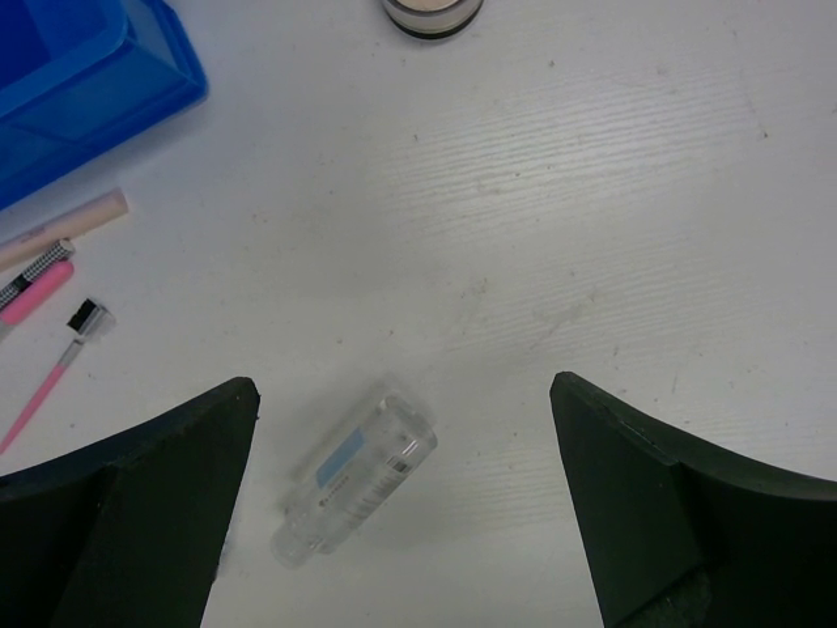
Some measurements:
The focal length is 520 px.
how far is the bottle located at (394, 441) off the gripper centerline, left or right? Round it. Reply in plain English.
1 cm to the left or so.
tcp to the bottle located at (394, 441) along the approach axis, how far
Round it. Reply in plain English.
Around 5 cm forward.
